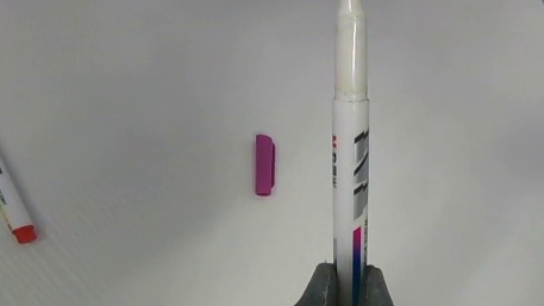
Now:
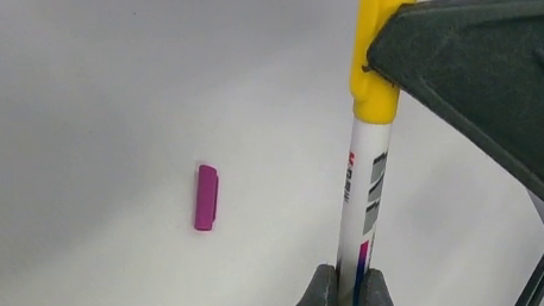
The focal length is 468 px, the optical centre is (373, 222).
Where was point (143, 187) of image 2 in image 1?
[207, 159]
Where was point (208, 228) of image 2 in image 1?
[268, 193]
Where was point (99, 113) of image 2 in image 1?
[164, 97]
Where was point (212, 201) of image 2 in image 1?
[270, 167]
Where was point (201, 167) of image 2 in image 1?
[258, 136]
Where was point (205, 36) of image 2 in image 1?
[255, 13]
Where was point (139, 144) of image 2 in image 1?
[201, 121]
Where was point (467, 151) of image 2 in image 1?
out of view
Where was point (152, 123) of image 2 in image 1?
[211, 100]
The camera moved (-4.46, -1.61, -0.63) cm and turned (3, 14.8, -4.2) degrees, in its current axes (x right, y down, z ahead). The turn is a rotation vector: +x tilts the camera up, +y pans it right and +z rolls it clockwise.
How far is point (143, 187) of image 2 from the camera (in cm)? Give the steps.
Same point in image 1: (207, 159)
Lens distortion: small
Corrected for the turn = (207, 159) rotated by (-3, -14.8, 4.2) degrees = (61, 159)
Shift in x = 61 - 143 = -82 px
Pixels from centre = 61 - 373 = -312 px
Depth = (focal length * move right - pixels from centre * move ahead) / shift = (468 * (-4.46) - (-312) * (-0.63)) / (-82) = (-2087.28 - 196.56) / (-82) = -2283.84 / (-82) = 27.9 cm
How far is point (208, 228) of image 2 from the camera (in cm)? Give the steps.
Same point in image 1: (268, 193)
Lens distortion: small
Corrected for the turn = (268, 193) rotated by (-3, -14.8, 4.2) degrees = (132, 203)
Shift in x = 132 - 208 = -76 px
Pixels from centre = 132 - 373 = -241 px
Depth = (focal length * move right - pixels from centre * move ahead) / shift = (468 * (-4.46) - (-241) * (-0.63)) / (-76) = (-2087.28 - 151.83) / (-76) = -2239.11 / (-76) = 29.5 cm
